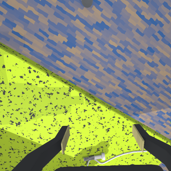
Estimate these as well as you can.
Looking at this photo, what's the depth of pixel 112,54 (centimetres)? 103.1 cm or so.
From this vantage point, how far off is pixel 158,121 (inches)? 50.1 in from the camera.
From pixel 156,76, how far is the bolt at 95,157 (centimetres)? Estimated: 108.5 cm.
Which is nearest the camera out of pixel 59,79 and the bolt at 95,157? Pixel 59,79.
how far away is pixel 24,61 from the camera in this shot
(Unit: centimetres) Depth: 25.2 cm.
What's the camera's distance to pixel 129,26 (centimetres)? Looks like 94.7 cm.
